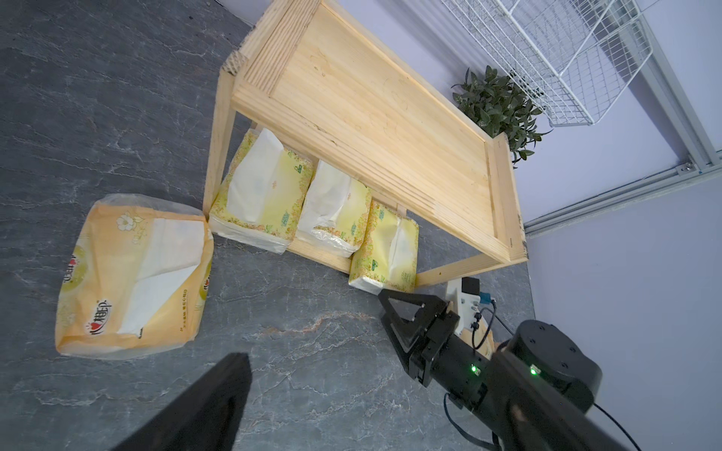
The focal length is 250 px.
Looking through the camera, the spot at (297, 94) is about 191 mm away.
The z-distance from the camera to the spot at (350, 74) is 236 mm.
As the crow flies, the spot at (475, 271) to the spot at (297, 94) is 268 mm.
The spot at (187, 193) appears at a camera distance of 323 mm.
